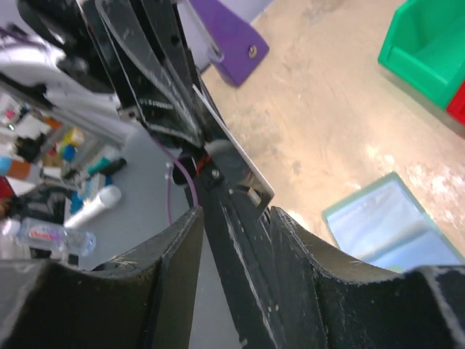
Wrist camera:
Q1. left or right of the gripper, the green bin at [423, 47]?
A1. right

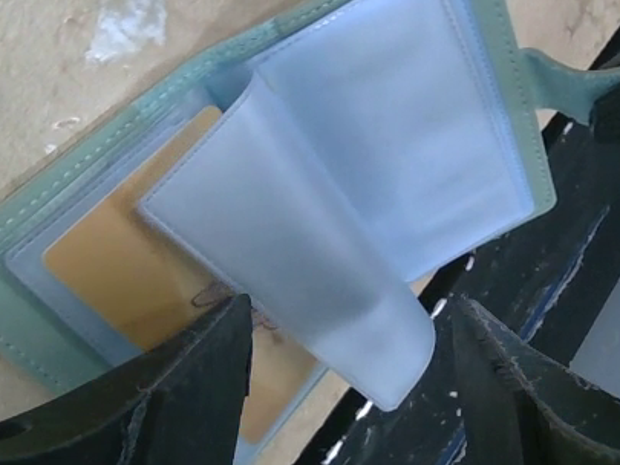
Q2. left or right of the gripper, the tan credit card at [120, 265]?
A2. left

